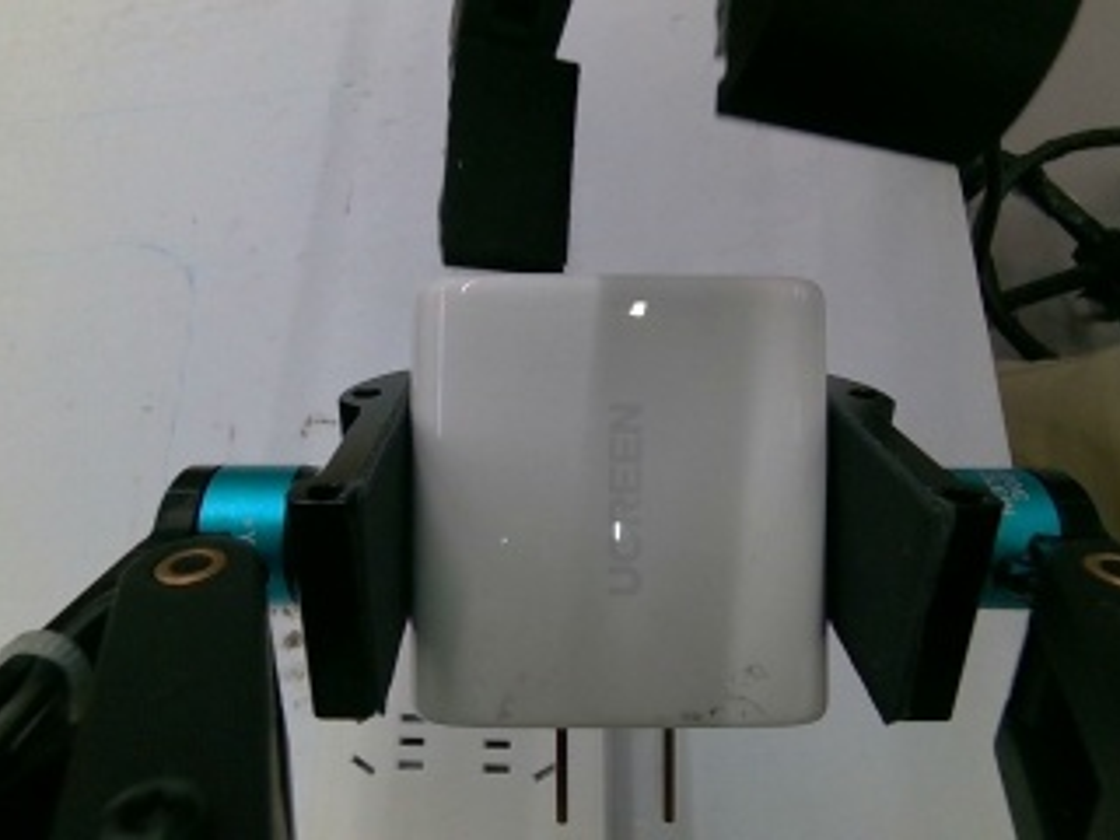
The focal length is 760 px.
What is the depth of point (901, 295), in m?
0.271
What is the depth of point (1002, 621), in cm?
23.5
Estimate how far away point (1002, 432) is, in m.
0.253
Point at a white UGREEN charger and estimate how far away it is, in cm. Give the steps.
Position in the image: (617, 404)
Edges: (418, 502), (824, 502)
Apparent size = 824 - 418 = 406 px
Real size ≈ 4.2 cm
Distance = focal length × real size / apparent size = 760 × 4.2 / 406 = 7.9 cm
